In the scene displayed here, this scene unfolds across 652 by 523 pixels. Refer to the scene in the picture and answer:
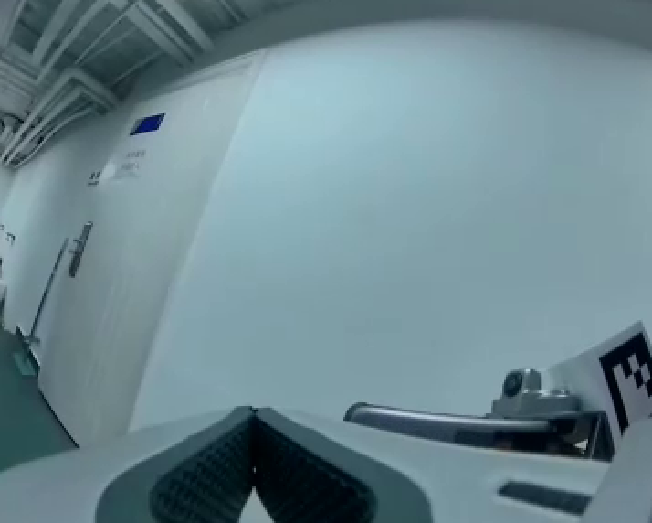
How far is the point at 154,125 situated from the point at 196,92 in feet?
0.996

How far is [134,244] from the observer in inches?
39.14

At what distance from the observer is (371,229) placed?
71.3 cm

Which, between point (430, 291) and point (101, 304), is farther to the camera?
point (101, 304)

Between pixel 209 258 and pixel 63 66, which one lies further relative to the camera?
pixel 63 66

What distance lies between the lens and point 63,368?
3.101ft

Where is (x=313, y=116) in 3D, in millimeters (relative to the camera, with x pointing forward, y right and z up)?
(888, -27, 491)

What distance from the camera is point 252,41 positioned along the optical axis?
1.188 m

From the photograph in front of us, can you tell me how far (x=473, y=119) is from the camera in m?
0.716

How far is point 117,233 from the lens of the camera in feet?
3.470

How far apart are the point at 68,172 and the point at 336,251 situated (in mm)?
2477

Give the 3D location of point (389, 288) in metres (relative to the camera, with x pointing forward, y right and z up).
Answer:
(0.658, 0.151, -0.061)

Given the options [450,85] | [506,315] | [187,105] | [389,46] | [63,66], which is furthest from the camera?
[63,66]

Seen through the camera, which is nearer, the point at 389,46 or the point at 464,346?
the point at 464,346

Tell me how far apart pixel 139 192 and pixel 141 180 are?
3.07 inches

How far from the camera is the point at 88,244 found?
1.135 metres

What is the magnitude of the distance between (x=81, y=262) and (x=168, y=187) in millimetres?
735

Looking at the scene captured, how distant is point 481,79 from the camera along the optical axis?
0.744 meters

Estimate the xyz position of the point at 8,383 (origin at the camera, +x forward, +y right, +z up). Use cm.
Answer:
(86.1, -185.1, -73.6)

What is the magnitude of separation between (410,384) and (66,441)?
152.8cm

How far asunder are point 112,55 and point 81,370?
2.243m

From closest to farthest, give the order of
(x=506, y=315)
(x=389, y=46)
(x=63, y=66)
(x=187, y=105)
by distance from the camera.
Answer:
(x=506, y=315), (x=389, y=46), (x=187, y=105), (x=63, y=66)

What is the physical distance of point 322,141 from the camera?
843 mm
